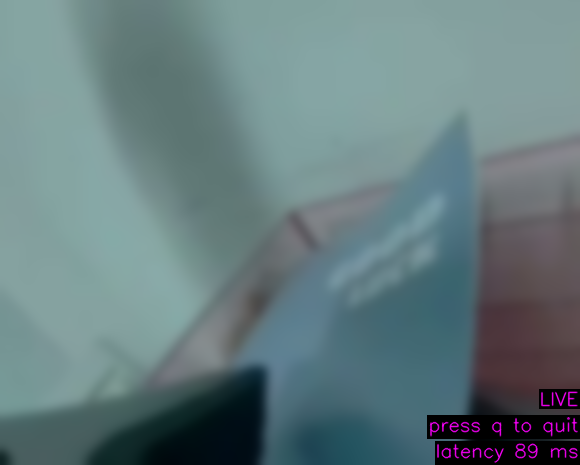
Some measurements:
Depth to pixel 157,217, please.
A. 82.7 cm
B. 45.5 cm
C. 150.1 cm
B. 45.5 cm
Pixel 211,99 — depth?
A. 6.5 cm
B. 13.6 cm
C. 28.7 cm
C. 28.7 cm
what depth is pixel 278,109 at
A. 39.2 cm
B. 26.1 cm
B. 26.1 cm
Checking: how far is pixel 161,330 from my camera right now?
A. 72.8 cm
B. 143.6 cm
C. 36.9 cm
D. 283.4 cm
A. 72.8 cm
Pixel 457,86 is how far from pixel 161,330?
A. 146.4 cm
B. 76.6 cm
B. 76.6 cm
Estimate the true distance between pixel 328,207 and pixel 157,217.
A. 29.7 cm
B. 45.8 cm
A. 29.7 cm
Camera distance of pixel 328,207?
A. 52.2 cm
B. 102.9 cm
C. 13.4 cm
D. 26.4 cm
D. 26.4 cm
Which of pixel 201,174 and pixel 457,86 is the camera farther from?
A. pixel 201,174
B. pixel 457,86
A. pixel 201,174
